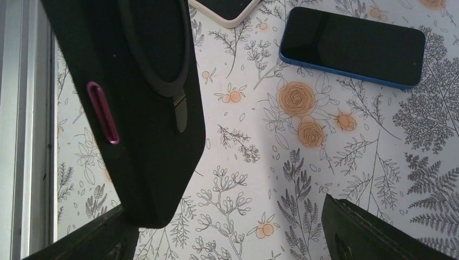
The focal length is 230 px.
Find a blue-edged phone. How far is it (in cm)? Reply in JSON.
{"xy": [360, 49], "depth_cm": 24.8}
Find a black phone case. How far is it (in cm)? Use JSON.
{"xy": [125, 39], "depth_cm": 6.5}
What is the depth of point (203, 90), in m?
0.256
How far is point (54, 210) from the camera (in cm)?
23.4
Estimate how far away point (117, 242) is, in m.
0.081
